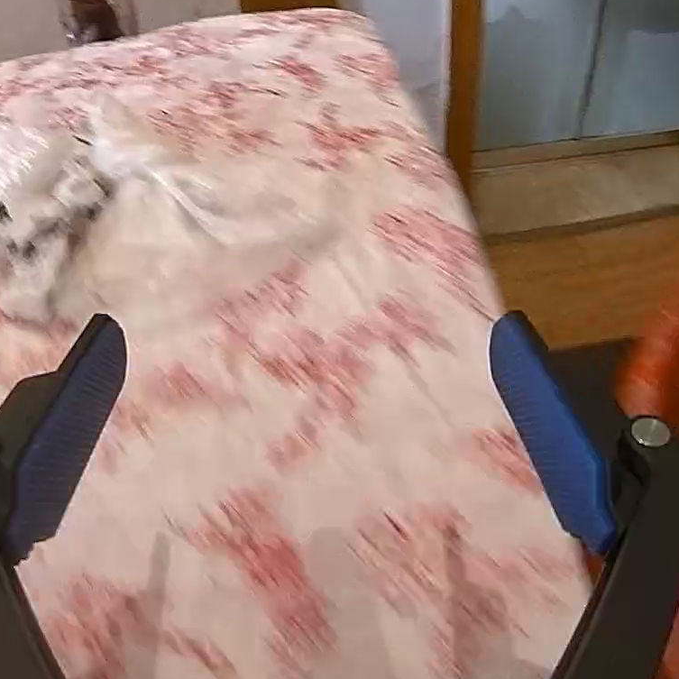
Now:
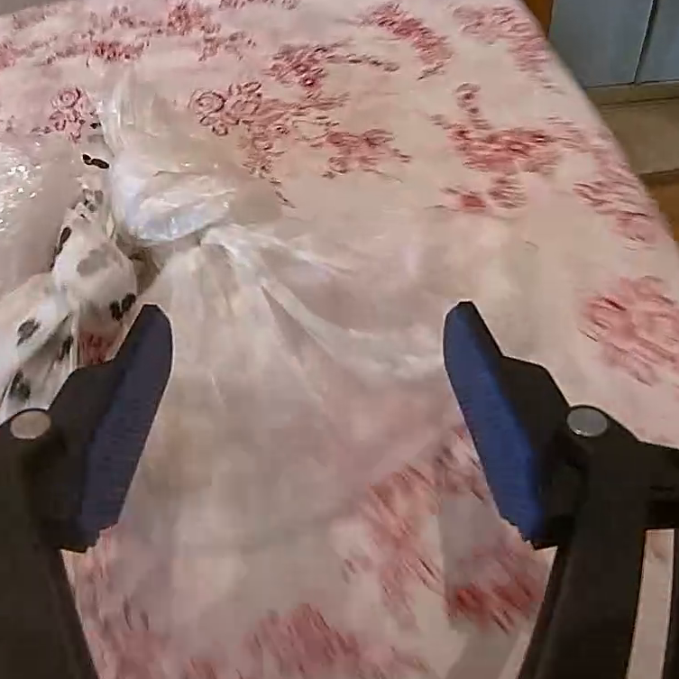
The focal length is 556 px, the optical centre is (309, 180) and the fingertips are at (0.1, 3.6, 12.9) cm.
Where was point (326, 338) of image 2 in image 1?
[204, 220]
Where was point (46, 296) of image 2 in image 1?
[50, 203]
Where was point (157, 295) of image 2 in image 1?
[114, 204]
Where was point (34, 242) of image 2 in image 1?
[43, 177]
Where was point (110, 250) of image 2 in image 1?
[89, 182]
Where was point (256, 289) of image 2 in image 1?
[170, 198]
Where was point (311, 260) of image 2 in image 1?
[205, 185]
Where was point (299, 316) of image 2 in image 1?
[193, 212]
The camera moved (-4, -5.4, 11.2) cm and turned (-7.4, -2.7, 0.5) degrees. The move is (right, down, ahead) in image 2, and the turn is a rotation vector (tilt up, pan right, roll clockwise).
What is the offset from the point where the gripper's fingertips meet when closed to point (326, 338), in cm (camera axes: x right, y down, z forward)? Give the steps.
In image 1: (204, 220)
Lens distortion: small
Corrected for the turn = (204, 220) rotated by (7.4, 2.7, -0.5) degrees = (231, 149)
Parallax in y = 149 - 338 = -189 px
Pixels from centre = 149 - 180 = -31 px
Depth = (focal length × move down - pixels from centre × move ahead) / parallax = (556 × (-5.4) - (-31) × 11.2) / (-189) = (-3002.4 - (-347.2)) / (-189) = -2655.2 / (-189) = 14.0 cm
Right of the camera = (x - centre x) × depth / focal length = (326 - 309) × 14.0 / 556 = 0.4 cm
Down from the camera = (y - centre y) × depth / focal length = (338 - 180) × 14.0 / 556 = 4.0 cm
Offset = (right, down, depth) - fingertips = (0.4, 4.0, 14.0) - (0.1, 3.6, 12.9) = (0.3, 0.4, 1.1) cm
Between the fingers? maybe
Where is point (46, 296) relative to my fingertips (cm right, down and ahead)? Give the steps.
In image 1: (50, 203)
Lens distortion: large, but it has little effect on this depth
Corrected for the turn = (50, 203) rotated by (7.4, 2.7, -0.5) degrees = (80, 133)
Parallax in y = 133 - 296 = -163 px
Pixels from centre = 133 - 180 = -47 px
Depth = (focal length × move down - pixels from centre × move ahead) / parallax = (556 × (-5.4) - (-47) × 11.2) / (-163) = (-3002.4 - (-526.4)) / (-163) = -2476 / (-163) = 15.2 cm
Right of the camera ≈ -8.0 cm
Down from the camera ≈ 3.5 cm
Offset = (right, down, depth) - fingertips = (-8.0, 3.5, 15.2) - (0.1, 3.6, 12.9) = (-8.1, -0.1, 2.3) cm
Between the fingers? no
